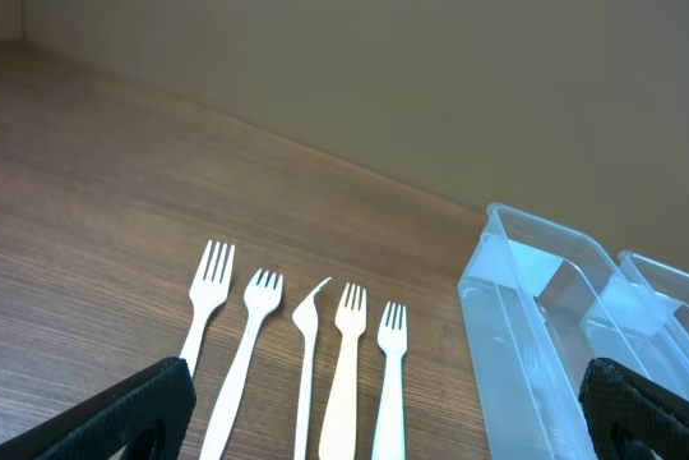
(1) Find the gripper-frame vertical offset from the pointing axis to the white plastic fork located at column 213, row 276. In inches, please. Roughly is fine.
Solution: 4 inches down.
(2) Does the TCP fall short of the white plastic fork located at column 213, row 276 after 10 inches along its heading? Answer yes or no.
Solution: No.
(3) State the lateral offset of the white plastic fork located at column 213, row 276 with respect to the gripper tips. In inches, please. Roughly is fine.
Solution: 6 inches left.
